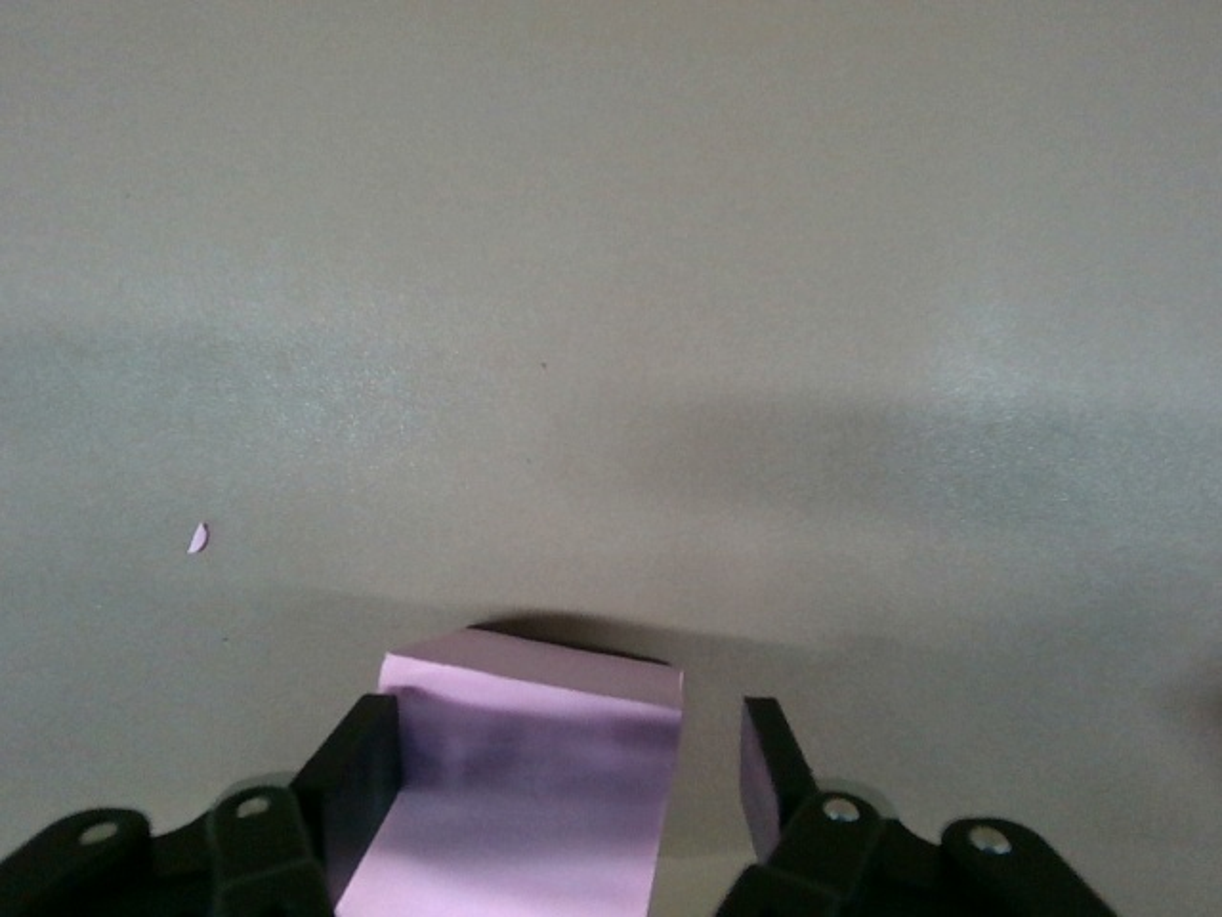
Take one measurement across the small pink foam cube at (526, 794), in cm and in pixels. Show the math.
True span ≈ 5.5 cm
Opposite edges: (401, 771), (664, 821)
Span in the image = √((664 - 401)² + (821 - 771)²) = 268 px
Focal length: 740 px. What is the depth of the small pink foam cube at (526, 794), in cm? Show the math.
Depth = focal length × true span / span in the image = 740 × 5.5 / 268 = 15.2 cm
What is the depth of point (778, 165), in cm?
20.2
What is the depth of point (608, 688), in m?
0.161
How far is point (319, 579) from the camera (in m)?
0.212
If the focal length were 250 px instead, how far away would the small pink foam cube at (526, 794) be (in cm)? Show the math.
Depth = focal length × true span / span in the image = 250 × 5.5 / 268 = 5.1 cm
